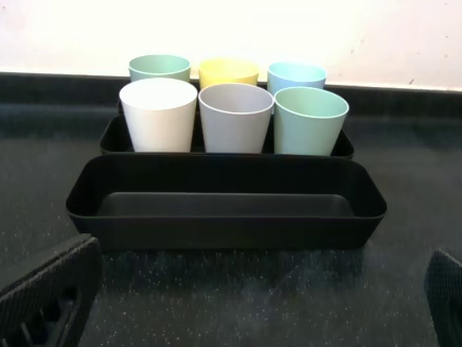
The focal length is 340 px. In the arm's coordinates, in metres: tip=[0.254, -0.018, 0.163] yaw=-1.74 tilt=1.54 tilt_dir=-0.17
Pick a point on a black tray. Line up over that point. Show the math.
Black tray: pixel (112, 138)
Going straight down, the gripper lands: below the image
Offset right in the image ≈ -0.156 m
Offset up in the image ≈ 0.266 m
Image right, in the arm's axes = (cos(yaw), sin(yaw)) = (cos(-1.74), sin(-1.74)) = (-0.168, -0.986)
Image up, in the arm's axes = (-sin(yaw), cos(yaw)) = (0.986, -0.168)
Move = offset right × image right + offset up × image up = -0.156 × (-0.168, -0.986) + 0.266 × (0.986, -0.168) = (0.288, 0.109) m
New position = tip + move = (0.254, -0.018) + (0.288, 0.109) = (0.542, 0.091) m
Distance to move = √(0.288² + 0.109²) = 0.308 m
Lined up already (within 0.02 m)? 0.308 ≥ 0.02, so no
